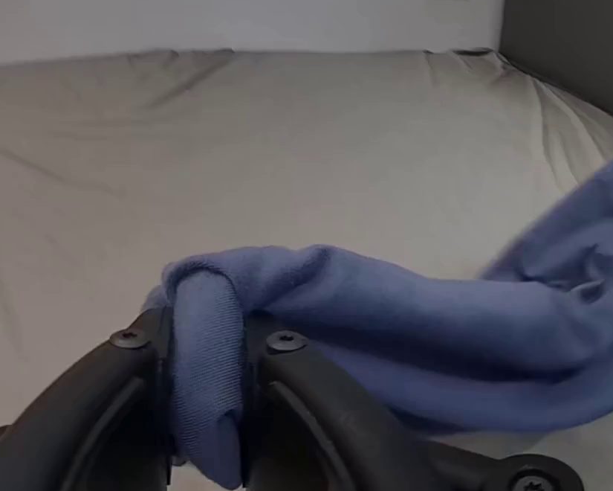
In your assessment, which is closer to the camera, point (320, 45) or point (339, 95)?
point (339, 95)

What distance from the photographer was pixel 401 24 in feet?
4.284

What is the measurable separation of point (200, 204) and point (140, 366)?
52.4 cm

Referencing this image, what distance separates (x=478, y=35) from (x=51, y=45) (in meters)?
1.533

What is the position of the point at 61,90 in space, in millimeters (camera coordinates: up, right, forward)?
(370, -614, 884)

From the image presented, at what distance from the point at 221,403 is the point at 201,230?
0.476 metres

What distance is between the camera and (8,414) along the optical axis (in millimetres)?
307

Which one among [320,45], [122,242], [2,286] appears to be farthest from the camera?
[320,45]

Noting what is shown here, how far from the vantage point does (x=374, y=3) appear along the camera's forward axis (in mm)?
1235

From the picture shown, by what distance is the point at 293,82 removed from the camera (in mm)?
1018

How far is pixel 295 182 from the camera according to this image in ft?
2.161

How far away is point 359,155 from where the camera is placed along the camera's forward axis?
0.743 meters

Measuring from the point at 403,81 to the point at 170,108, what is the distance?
63.3 centimetres

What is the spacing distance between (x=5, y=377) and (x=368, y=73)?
1101 millimetres

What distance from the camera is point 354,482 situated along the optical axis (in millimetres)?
61

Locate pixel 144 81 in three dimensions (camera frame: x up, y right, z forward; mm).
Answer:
(412, -412, 966)

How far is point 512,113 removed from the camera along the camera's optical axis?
3.146 feet

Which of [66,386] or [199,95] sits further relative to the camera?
[199,95]

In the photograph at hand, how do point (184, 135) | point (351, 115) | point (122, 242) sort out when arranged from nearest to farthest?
point (122, 242)
point (184, 135)
point (351, 115)

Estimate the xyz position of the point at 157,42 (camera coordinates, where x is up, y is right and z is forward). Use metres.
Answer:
(0.624, -0.454, 1.143)

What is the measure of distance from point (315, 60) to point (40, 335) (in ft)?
3.565

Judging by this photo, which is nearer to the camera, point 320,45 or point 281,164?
point 281,164

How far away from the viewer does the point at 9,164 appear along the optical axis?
60.9 centimetres
